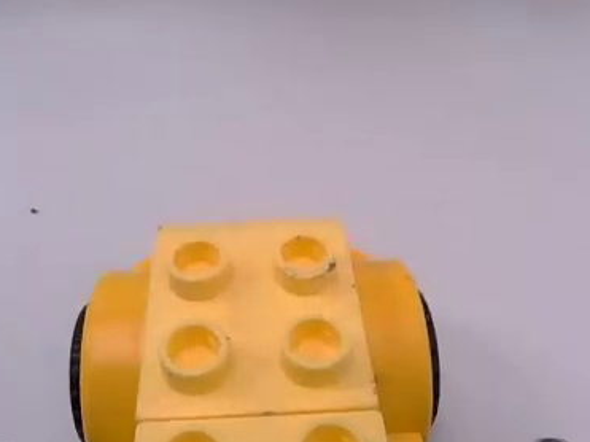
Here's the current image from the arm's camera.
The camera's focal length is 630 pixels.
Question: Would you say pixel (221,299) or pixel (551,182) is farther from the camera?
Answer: pixel (551,182)

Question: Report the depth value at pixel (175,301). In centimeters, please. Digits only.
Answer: 9.1

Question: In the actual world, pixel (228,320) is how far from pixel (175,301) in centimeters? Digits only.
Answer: 0.9

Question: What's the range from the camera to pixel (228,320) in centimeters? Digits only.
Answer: 8.9

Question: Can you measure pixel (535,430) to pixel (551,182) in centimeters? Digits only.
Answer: 8.0

